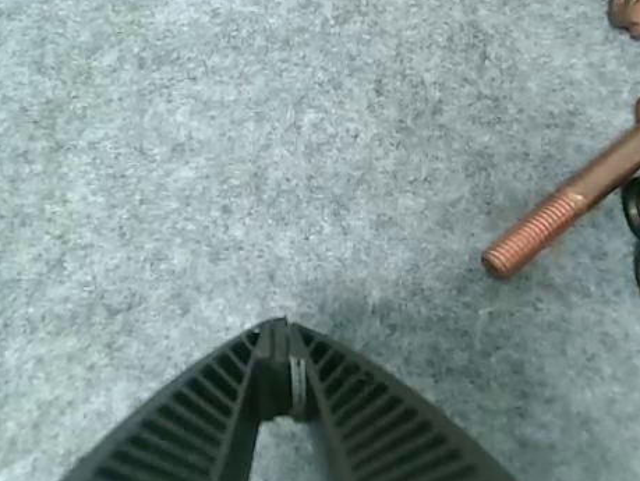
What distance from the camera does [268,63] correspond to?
0.640 feet

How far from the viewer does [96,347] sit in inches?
6.50

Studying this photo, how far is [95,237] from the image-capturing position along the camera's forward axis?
0.18 meters

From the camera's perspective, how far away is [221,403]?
0.11m

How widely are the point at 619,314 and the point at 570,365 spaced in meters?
0.02

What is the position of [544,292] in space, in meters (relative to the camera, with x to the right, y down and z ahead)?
(0.060, 0.014, 0.168)

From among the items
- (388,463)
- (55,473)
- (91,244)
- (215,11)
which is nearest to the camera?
(388,463)

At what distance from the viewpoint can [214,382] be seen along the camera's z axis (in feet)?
0.37

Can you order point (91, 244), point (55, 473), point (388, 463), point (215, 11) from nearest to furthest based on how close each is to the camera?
1. point (388, 463)
2. point (55, 473)
3. point (91, 244)
4. point (215, 11)

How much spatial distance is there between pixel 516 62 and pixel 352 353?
0.12m

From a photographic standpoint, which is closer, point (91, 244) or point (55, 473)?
point (55, 473)

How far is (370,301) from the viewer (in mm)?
168

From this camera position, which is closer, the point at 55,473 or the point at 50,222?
the point at 55,473

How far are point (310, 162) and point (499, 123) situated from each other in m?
0.06

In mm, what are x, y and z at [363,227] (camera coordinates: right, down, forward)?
(12, -4, 175)

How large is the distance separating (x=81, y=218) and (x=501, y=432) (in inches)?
4.95

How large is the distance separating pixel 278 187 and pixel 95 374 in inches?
2.73

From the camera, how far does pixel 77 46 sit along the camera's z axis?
0.651 ft

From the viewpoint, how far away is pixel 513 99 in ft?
0.62

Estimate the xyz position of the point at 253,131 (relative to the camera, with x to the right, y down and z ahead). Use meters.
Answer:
(-0.020, -0.032, 0.187)

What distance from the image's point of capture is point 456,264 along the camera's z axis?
171 millimetres

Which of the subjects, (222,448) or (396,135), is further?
(396,135)

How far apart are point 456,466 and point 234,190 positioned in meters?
0.11
